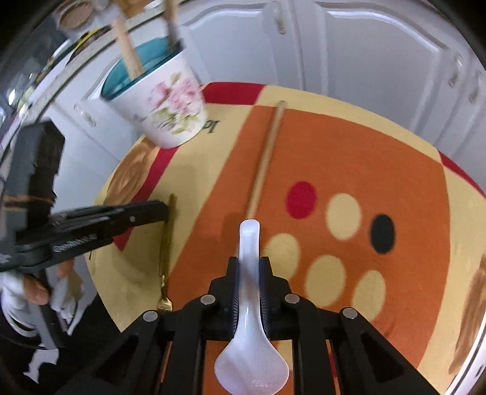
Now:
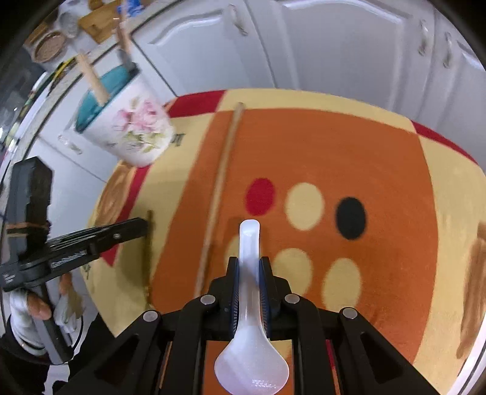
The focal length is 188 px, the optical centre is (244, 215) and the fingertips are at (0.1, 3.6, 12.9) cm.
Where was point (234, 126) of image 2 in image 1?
[277, 123]
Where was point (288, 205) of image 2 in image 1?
[328, 213]
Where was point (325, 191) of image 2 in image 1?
[363, 205]
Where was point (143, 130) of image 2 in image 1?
[178, 109]
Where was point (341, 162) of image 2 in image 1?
[377, 179]
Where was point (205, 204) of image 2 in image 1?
[240, 199]
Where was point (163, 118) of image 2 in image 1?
[199, 101]
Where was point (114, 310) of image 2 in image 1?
[120, 298]
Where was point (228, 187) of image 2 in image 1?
[268, 185]
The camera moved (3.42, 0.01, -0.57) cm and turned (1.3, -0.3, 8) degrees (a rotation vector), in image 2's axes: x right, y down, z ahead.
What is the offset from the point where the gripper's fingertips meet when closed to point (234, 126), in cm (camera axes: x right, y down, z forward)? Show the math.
Same point in image 1: (277, 123)
Lens distortion: large, but it has little effect on this depth
Corrected for the turn = (277, 123) rotated by (-1.3, 0.3, -8) degrees = (265, 124)
Parallax in x = 265 - 234 = 31 px
Pixels from centre = 265 - 244 = 21 px
Depth = (focal length × move right - pixels from centre × move ahead) / parallax = (188 × 3.42 - 21 × (-0.57)) / 31 = (642.96 - (-11.97)) / 31 = 654.93 / 31 = 21.1 cm
Right of the camera ≈ -1.2 cm
Down from the camera ≈ -11.0 cm
From the fingertips = (right, down, depth) - fingertips = (-1.2, -11.0, 21.1) - (0.1, 3.6, 12.9) = (-1.3, -14.6, 8.2) cm
Would the fingertips close on that exact spot? no
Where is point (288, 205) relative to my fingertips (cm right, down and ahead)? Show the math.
Same point in image 1: (328, 213)
Lens distortion: too large to triangulate
Depth ≈ 15.1 cm
Right of the camera = (x - centre x) × depth / focal length = (288 - 244) × 15.1 / 188 = 3.5 cm
Down from the camera = (y - centre y) × depth / focal length = (205 - 215) × 15.1 / 188 = -0.8 cm
From the fingertips = (right, down, depth) - fingertips = (3.5, -0.8, 15.1) - (0.1, 3.6, 12.9) = (3.4, -4.4, 2.2) cm
Would the fingertips close on that exact spot? no
